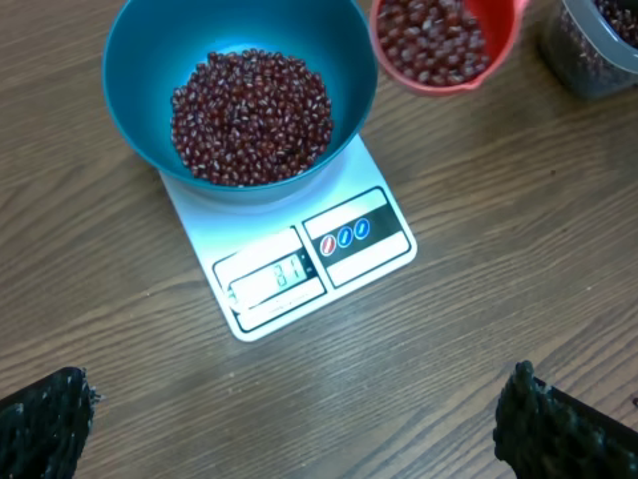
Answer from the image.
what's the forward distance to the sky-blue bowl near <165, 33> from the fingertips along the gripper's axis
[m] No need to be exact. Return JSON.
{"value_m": 0.26}

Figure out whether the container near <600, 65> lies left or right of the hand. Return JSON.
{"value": "right"}

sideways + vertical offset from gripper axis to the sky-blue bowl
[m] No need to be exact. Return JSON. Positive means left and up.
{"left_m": 0.10, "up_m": 0.07}

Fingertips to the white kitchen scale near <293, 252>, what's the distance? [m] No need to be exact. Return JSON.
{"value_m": 0.22}

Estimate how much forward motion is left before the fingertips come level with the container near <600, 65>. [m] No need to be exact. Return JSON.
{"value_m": 0.28}

